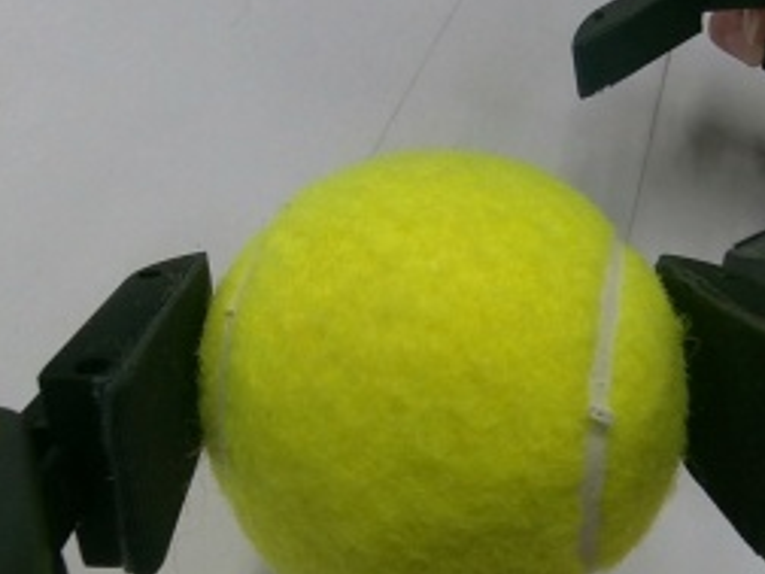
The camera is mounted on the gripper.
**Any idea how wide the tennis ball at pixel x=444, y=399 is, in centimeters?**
about 5.3cm

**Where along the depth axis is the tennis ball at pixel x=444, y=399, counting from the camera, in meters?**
about 0.059m

